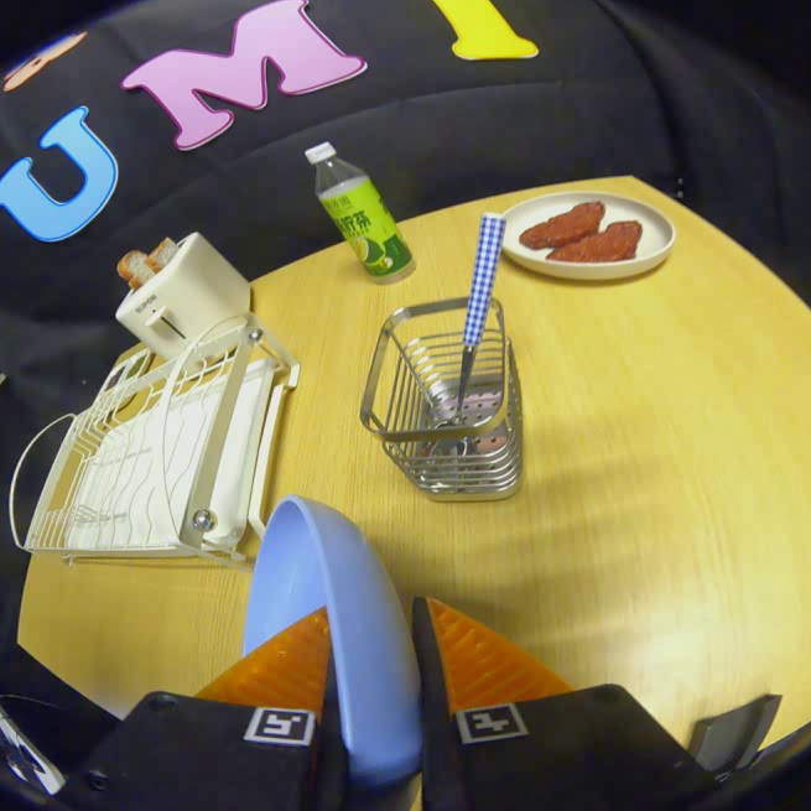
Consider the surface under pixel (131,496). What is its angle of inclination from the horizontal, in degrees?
4
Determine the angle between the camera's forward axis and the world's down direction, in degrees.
44
